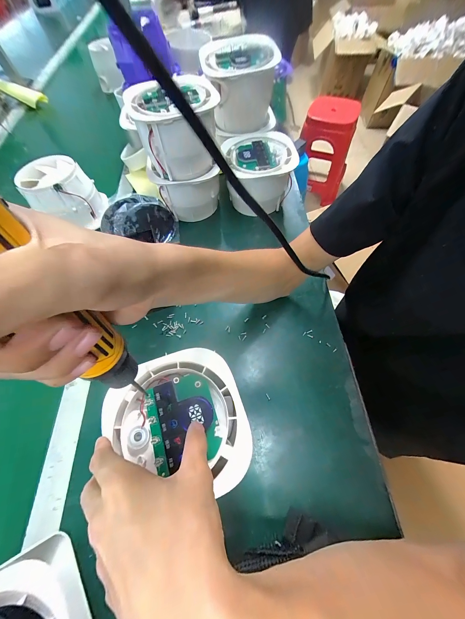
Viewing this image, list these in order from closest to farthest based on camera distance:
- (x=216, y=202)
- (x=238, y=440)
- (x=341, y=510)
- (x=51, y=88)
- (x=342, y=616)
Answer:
(x=342, y=616) → (x=238, y=440) → (x=341, y=510) → (x=216, y=202) → (x=51, y=88)

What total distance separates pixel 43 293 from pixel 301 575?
21.8cm

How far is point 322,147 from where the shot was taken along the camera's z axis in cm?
157.3

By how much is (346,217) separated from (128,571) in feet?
1.149

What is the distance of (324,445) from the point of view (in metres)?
0.289

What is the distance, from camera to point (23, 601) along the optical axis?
0.183m

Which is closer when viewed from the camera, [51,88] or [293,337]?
[293,337]

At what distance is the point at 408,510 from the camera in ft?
1.224

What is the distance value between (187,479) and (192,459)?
0.067 ft

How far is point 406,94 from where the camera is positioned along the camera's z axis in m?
1.455

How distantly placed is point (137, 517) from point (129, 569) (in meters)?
0.019

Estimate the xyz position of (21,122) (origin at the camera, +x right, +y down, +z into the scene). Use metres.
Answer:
(-0.643, -0.570, 0.674)

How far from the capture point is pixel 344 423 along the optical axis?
0.300 meters

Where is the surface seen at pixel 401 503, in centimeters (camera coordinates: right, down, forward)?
(29.3, 33.6, 38.4)

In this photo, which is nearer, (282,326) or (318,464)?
(318,464)

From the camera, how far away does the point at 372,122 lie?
1985 millimetres

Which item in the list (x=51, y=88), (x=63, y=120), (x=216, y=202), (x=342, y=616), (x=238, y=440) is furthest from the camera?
(x=63, y=120)

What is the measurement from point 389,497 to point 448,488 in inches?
9.20

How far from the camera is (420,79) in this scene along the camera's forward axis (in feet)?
4.700

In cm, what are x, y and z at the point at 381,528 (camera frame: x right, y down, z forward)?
(16.4, 24.2, 24.4)

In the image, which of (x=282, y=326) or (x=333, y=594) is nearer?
(x=333, y=594)

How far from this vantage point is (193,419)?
221mm

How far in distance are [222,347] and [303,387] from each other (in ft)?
0.437
